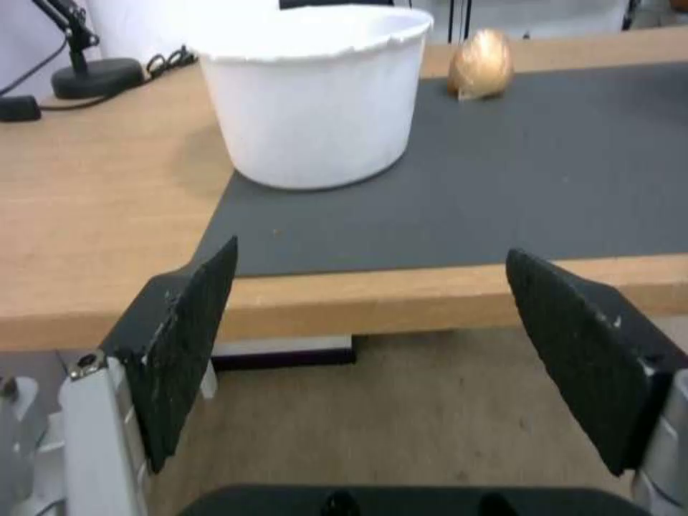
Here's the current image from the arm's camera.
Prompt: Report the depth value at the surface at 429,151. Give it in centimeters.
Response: 37.0

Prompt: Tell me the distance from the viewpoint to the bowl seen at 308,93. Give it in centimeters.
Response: 26.4

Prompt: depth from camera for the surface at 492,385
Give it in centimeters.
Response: 111.6

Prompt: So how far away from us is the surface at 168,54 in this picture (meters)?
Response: 0.777

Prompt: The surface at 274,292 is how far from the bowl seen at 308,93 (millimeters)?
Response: 115

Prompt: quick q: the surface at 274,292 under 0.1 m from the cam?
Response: no

